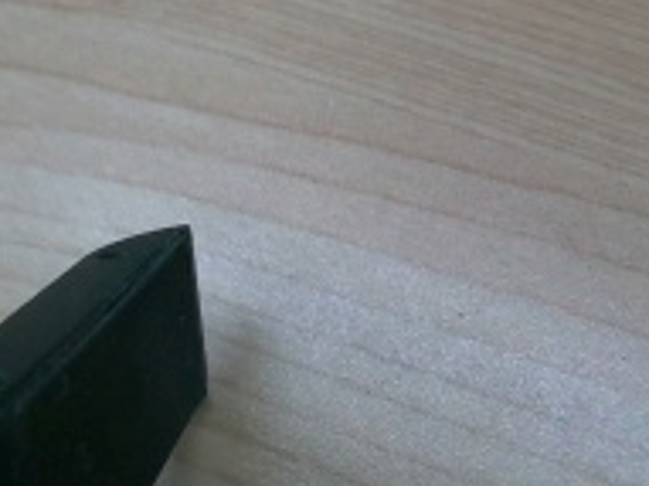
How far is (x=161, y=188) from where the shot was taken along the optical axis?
12.1 centimetres

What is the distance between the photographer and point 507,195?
109 mm

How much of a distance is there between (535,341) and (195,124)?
2.52 inches

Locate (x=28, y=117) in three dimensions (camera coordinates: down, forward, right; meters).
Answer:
(-0.021, 0.130, -0.047)

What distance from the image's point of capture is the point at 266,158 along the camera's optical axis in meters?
0.119

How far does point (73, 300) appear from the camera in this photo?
0.244 feet

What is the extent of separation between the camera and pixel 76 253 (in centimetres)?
11.9

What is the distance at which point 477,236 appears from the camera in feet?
0.353

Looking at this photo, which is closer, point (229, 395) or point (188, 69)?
point (229, 395)

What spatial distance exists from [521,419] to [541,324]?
1.3 centimetres

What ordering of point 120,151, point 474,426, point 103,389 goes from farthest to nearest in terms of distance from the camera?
point 120,151 → point 474,426 → point 103,389

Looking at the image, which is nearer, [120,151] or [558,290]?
[558,290]

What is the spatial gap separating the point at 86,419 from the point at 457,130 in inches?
2.73

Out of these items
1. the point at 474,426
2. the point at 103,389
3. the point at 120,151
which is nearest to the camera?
the point at 103,389

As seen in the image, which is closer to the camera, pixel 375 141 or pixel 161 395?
pixel 161 395

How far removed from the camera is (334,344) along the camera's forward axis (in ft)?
0.347

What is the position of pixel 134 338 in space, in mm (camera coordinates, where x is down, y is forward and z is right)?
(9, 76, -18)

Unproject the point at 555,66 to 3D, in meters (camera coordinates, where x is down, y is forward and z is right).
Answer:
(-0.029, 0.115, 0.038)

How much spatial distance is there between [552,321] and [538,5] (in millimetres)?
56

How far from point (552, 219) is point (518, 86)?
0.024m

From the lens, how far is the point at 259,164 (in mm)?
119

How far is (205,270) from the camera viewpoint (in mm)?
114

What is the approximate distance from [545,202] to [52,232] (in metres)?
0.075
